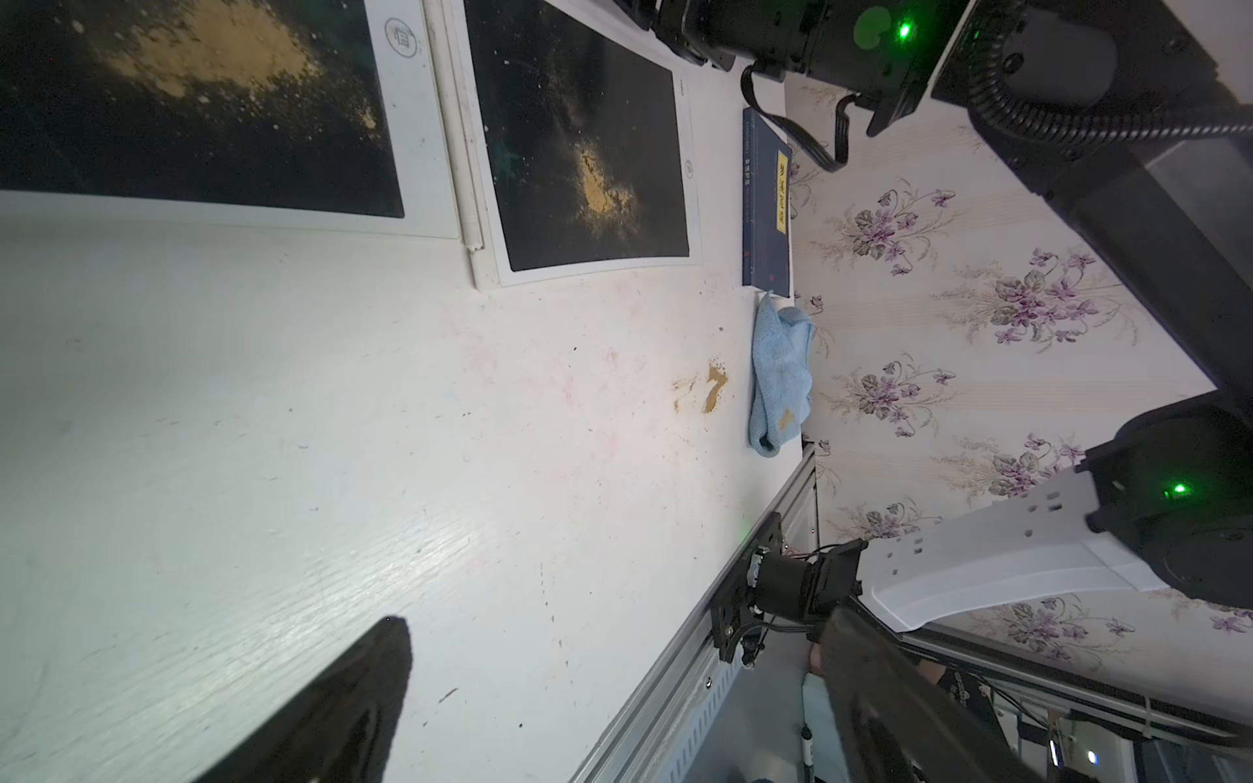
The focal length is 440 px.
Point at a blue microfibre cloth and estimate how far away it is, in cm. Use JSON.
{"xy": [785, 327], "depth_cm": 54.5}
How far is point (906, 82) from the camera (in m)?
0.209
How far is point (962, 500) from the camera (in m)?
0.666
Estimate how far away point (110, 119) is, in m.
0.125
